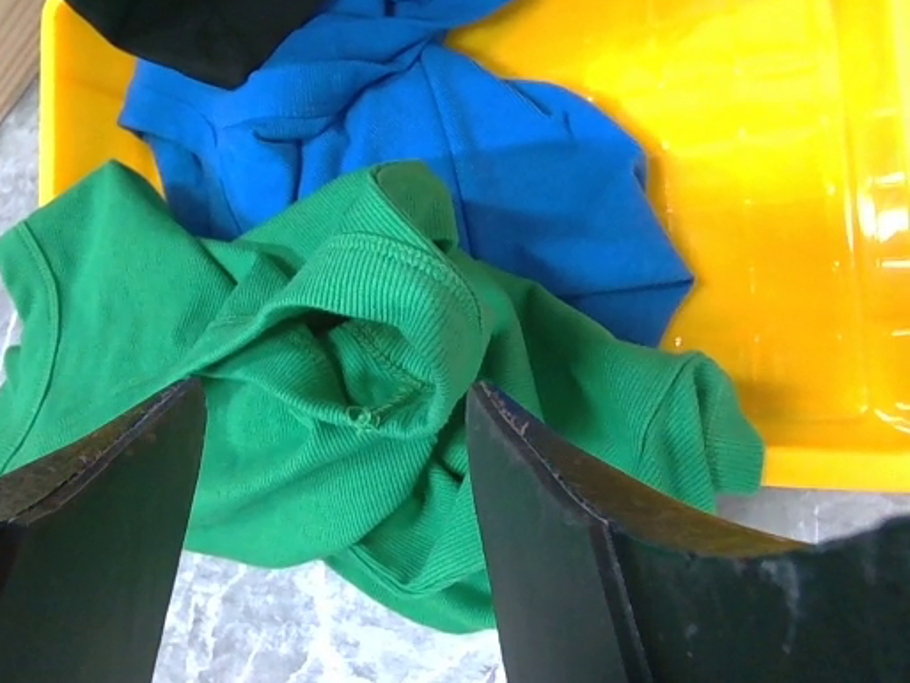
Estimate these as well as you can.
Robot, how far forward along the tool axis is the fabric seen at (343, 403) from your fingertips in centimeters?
4.0
